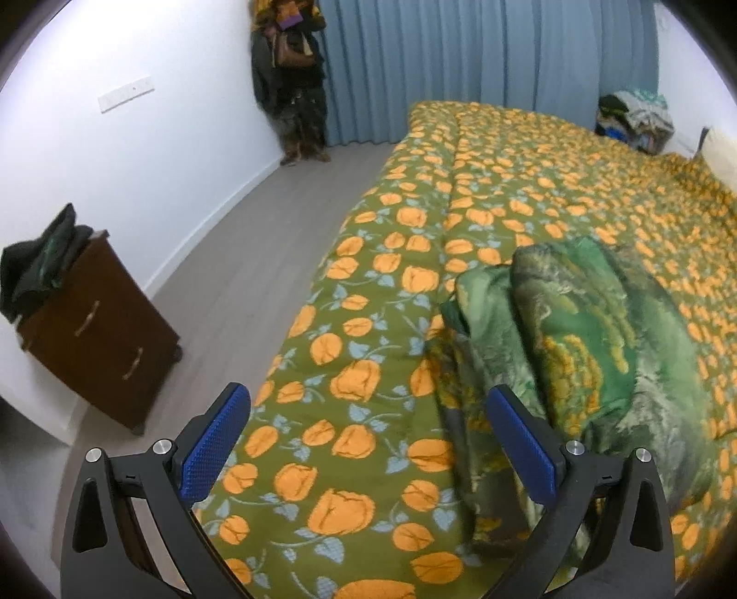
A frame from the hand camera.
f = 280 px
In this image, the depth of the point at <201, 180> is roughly 1338mm.
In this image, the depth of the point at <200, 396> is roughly 773mm.
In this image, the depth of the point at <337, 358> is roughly 270mm.
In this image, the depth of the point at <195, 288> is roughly 1140mm.
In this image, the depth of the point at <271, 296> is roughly 1049mm.
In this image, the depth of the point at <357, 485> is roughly 182mm.
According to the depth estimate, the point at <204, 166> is 1324mm from the camera.
